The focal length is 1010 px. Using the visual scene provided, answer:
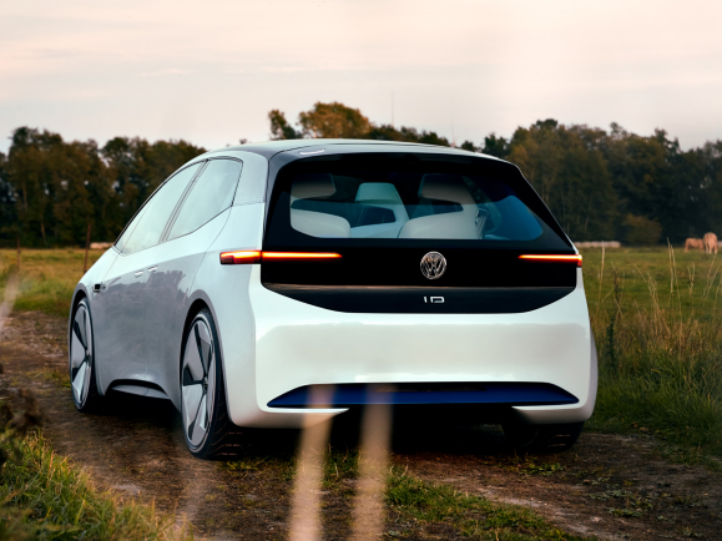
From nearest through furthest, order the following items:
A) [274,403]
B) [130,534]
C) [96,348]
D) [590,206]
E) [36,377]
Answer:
1. [130,534]
2. [274,403]
3. [96,348]
4. [36,377]
5. [590,206]

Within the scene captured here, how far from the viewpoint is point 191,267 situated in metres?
5.53

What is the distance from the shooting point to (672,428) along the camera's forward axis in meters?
6.67

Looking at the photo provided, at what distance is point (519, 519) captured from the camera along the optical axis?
4.38 m

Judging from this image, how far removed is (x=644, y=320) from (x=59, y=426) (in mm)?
5012

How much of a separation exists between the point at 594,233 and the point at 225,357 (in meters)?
73.2

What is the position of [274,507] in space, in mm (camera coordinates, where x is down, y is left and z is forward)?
(1066, 386, 4533)

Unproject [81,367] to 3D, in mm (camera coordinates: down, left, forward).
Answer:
(717, 2072, 7454)

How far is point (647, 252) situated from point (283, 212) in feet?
149

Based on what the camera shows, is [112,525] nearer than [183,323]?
Yes

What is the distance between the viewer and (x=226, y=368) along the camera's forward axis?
16.3 feet

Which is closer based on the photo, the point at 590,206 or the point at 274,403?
the point at 274,403

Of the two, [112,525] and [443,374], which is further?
[443,374]

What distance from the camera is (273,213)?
5.02 m

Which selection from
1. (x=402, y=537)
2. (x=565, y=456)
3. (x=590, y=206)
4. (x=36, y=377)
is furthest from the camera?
(x=590, y=206)

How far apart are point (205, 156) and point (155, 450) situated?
193 cm

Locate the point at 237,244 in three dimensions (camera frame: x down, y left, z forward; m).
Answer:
(-0.13, 0.61, 5.03)

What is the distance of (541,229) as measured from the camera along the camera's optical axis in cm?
530

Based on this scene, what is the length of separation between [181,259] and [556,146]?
42905mm

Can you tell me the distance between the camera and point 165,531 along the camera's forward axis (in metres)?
3.57

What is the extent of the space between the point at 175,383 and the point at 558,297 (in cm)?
219

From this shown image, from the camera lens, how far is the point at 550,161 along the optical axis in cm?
4313

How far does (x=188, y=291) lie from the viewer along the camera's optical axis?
550 centimetres
